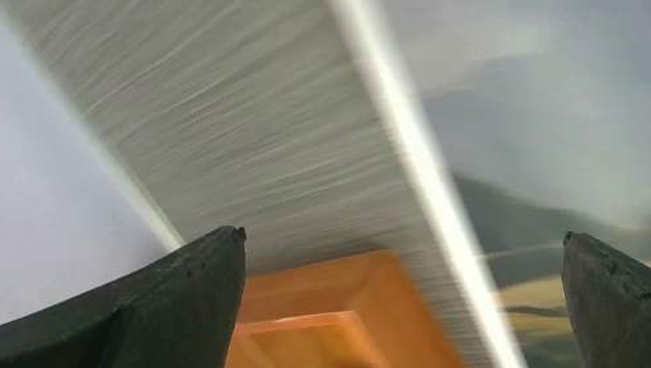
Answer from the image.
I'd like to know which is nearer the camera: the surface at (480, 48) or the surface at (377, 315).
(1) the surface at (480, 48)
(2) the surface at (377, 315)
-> (1) the surface at (480, 48)
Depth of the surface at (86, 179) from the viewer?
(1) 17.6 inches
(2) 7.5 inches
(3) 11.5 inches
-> (1) 17.6 inches
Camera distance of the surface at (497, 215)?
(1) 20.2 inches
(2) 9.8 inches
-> (2) 9.8 inches
